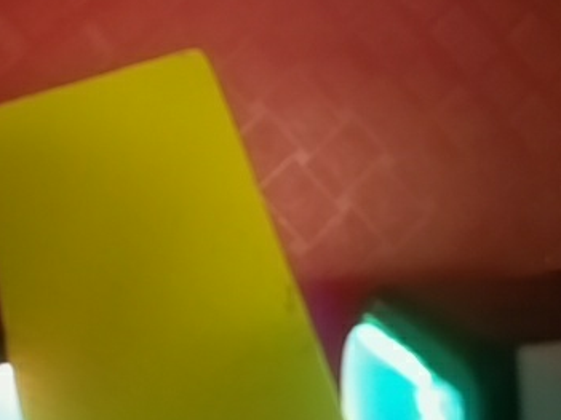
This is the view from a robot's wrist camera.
viewer distance to the spot at pixel (365, 32) = 7.3 centimeters
straight-line distance the spot at pixel (2, 63) to the spot at pixel (336, 219) = 4.8 centimeters
the spot at pixel (491, 96) depth (from camera) = 7.7 centimeters
the spot at pixel (224, 29) range from camera = 6.8 centimeters
the spot at pixel (454, 34) depth (from camera) = 7.6 centimeters
